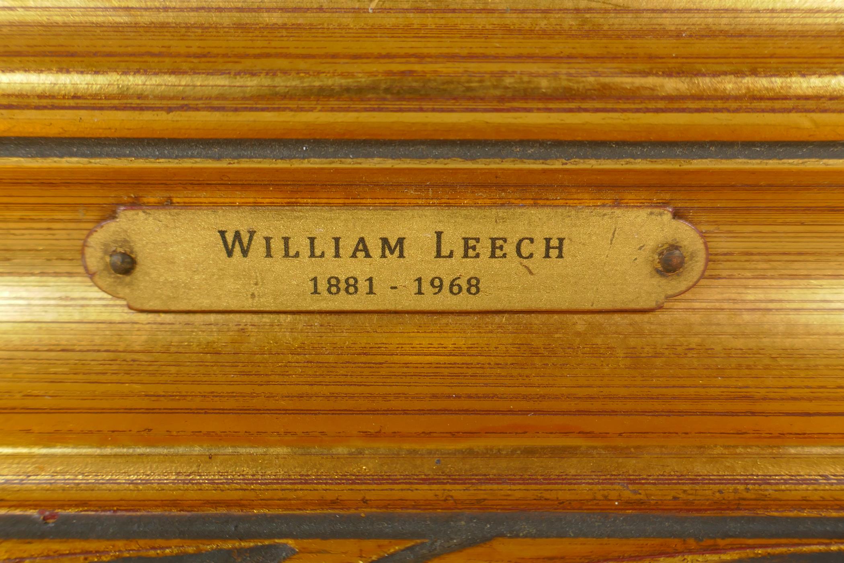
the brass nameplate tip-to-tip length: 3.0 inches
